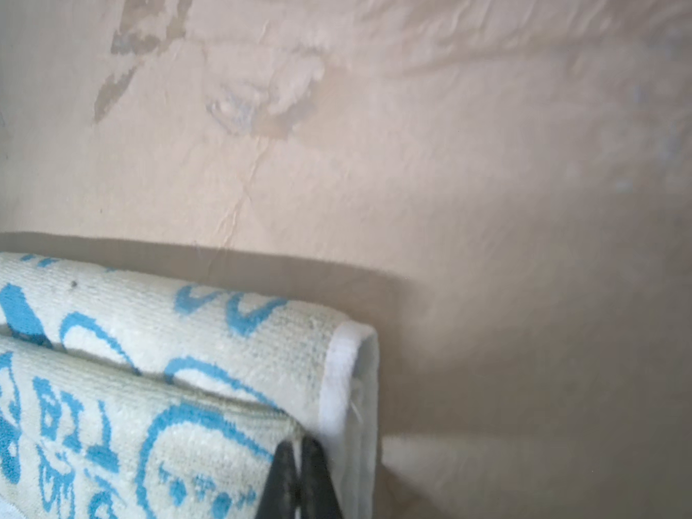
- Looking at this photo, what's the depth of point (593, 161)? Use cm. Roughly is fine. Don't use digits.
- eight centimetres
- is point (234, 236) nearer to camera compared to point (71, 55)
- yes
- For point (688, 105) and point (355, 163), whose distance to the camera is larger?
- point (355, 163)
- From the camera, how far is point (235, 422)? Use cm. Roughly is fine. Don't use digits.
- nine centimetres
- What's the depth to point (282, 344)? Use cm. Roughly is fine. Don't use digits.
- nine centimetres
